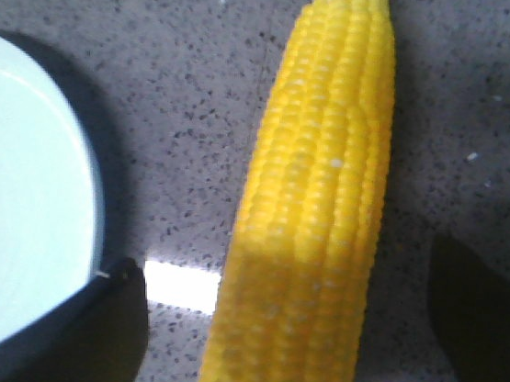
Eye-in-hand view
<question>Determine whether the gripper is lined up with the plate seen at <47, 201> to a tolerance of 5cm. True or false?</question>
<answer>false</answer>
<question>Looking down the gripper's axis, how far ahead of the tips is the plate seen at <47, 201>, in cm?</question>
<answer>Roughly 8.0cm ahead of the tips.</answer>
